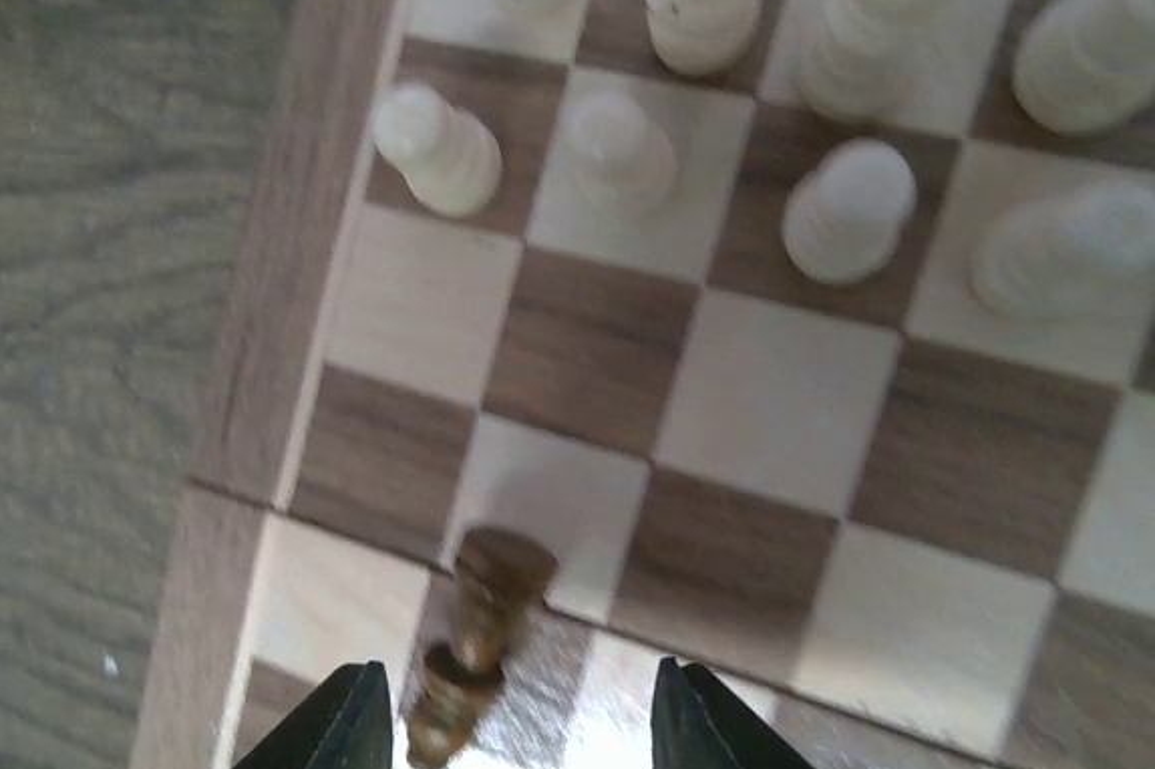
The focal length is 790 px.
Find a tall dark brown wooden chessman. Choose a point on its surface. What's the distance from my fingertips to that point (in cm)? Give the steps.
Where the fingertips would meet: at (520, 712), depth ≈ 9.5 cm
Tall dark brown wooden chessman: at (504, 570), depth ≈ 12.3 cm
Forward = object depth - fingertip depth = 12.3 - 9.5 = 2.8 cm
Right of the fingertips ≈ -0.2 cm
Down from the fingertips ≈ -1.2 cm
Straight-line distance = sqrt(forward^2 + right^2 + down^2) = sqrt(2.8^2 + (-0.2)^2 + (-1.2)^2) = 3.1 cm
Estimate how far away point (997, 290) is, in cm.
10.9
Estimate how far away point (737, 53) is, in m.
0.120
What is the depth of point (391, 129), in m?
0.110
